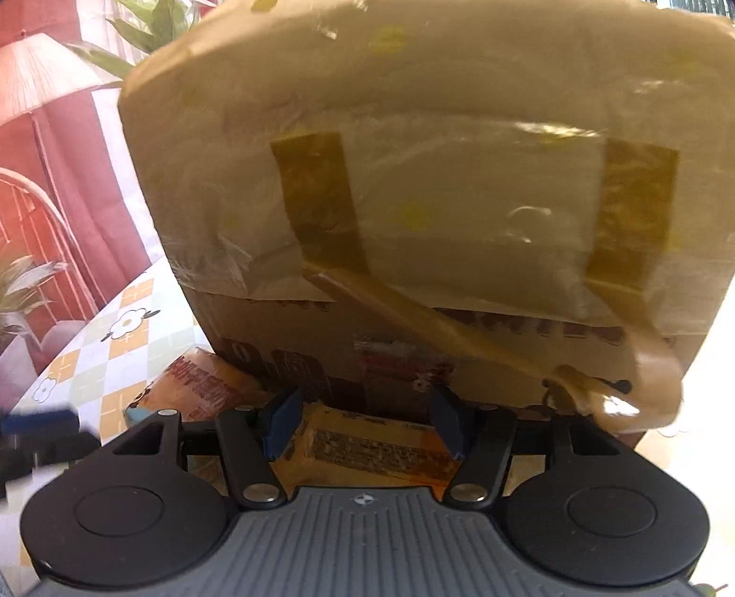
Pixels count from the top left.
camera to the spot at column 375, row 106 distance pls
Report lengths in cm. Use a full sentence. The distance between the lens and the spot at column 375, row 106 is 9.6 centimeters.
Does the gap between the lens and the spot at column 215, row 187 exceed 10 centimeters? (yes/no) yes
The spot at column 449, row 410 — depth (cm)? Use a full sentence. The estimated depth of the spot at column 449, row 410 from the camera is 10.1 centimeters.
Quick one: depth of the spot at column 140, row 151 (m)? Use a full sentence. The spot at column 140, row 151 lies at roughly 0.141 meters from the camera.
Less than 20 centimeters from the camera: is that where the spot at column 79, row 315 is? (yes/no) no
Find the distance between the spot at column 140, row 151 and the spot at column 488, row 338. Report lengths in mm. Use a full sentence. Going straight from the spot at column 140, row 151 to the spot at column 488, row 338 covers 187 millimeters.
